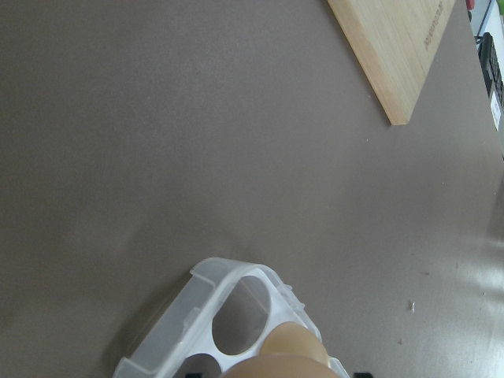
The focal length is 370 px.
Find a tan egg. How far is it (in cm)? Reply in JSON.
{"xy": [289, 338], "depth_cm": 19.9}
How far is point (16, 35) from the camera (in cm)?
14.2
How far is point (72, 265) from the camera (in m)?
0.16
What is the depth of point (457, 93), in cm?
49.5
